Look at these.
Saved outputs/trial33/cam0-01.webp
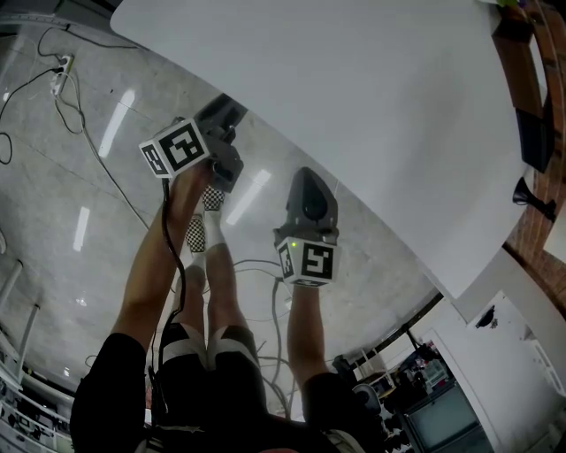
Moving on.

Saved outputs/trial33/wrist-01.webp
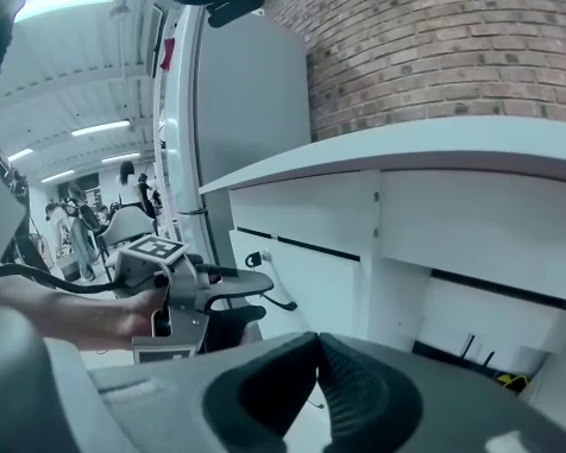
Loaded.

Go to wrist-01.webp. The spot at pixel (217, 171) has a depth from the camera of 569 millimetres.
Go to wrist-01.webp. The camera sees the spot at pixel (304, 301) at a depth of 233 millimetres.
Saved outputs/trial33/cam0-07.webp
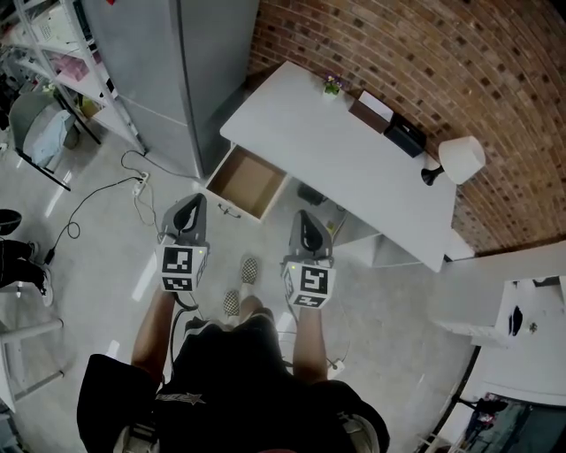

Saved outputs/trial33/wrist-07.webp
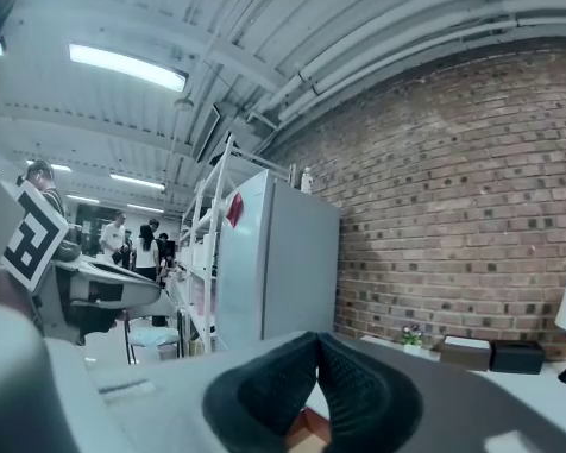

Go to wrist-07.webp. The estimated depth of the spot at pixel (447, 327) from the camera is 513 millimetres.
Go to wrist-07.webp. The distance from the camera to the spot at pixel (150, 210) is 5102 millimetres.
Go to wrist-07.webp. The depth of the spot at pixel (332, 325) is 951 millimetres.
